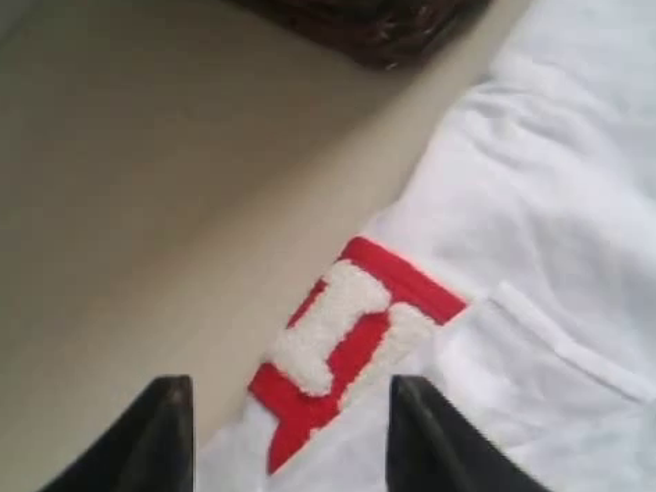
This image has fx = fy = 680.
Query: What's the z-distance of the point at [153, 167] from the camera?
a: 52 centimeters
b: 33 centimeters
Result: b
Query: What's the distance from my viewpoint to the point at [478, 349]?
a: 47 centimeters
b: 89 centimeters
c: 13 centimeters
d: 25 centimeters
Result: d
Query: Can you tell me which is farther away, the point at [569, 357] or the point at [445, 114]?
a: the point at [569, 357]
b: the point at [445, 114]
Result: b
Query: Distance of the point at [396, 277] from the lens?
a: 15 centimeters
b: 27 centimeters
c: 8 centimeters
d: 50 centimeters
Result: b
